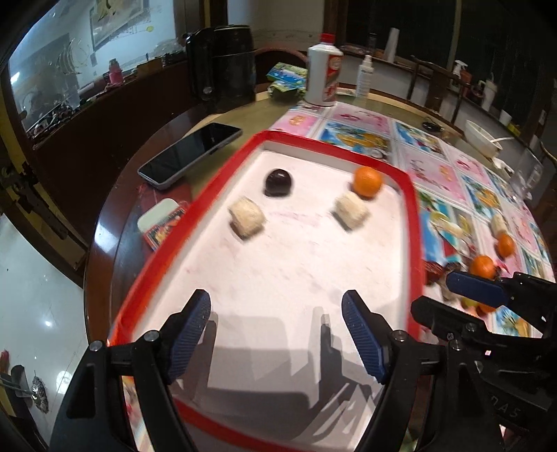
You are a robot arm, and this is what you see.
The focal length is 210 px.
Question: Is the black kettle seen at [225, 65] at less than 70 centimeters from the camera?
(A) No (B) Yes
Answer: B

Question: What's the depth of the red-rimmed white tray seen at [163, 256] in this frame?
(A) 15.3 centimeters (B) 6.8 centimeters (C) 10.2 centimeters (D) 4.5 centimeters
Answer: A

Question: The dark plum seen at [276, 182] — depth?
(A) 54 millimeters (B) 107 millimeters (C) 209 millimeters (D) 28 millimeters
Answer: C

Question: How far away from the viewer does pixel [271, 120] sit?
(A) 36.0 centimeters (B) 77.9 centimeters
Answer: A

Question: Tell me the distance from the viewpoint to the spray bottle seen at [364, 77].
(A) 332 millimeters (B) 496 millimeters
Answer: B

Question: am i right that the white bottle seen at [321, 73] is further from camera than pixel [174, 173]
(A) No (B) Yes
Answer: B

